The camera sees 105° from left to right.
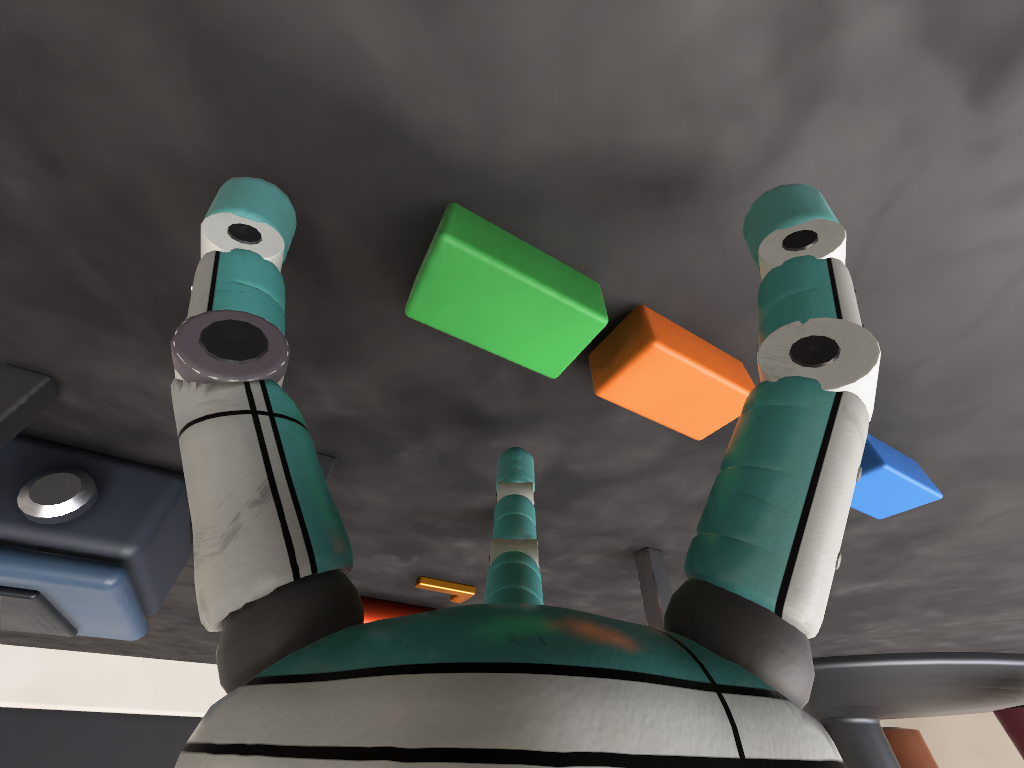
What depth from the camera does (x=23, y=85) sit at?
0.10 m

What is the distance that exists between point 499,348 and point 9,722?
1.54 meters

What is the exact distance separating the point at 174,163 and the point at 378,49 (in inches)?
2.62

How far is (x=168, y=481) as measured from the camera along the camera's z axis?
214 millimetres

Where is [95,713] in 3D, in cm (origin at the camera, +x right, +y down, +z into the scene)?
(-99.2, 78.5, 93.2)

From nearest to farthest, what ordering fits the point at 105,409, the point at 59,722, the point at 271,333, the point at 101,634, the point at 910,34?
the point at 271,333
the point at 910,34
the point at 105,409
the point at 101,634
the point at 59,722

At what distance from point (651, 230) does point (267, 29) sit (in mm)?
107

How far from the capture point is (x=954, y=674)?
541 millimetres

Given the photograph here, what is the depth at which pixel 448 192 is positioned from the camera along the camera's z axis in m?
0.11

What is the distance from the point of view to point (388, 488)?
0.771ft

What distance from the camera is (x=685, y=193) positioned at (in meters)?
0.11

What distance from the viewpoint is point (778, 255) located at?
7.5cm

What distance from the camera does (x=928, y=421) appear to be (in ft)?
0.59

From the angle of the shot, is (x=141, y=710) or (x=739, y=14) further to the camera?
(x=141, y=710)

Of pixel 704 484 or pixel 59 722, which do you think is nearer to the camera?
pixel 704 484

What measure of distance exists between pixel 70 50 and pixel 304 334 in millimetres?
86

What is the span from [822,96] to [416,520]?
274mm

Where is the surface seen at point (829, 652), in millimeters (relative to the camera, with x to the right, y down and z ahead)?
(447, 378, 551)

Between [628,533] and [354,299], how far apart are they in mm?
237

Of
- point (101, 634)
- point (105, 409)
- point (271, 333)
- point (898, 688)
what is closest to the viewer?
point (271, 333)

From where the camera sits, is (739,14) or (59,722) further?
(59,722)

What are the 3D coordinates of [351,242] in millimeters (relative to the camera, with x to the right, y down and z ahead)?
(-50, -44, 123)

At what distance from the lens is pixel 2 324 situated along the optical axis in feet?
0.49
